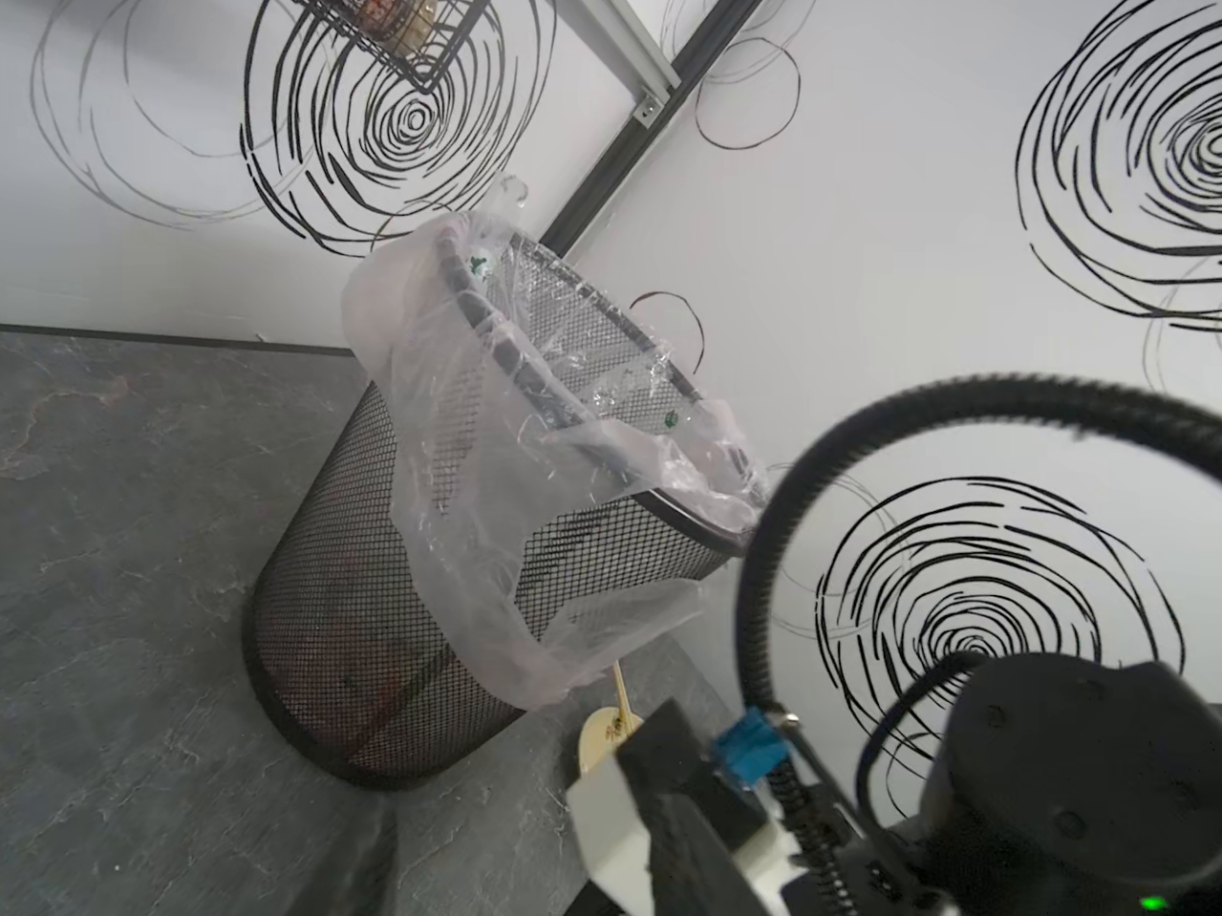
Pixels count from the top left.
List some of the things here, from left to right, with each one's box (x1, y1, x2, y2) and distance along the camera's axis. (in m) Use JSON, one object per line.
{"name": "black mesh trash can", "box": [243, 236, 744, 788], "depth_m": 0.348}
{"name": "clear plastic bag", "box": [343, 214, 763, 709], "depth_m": 0.244}

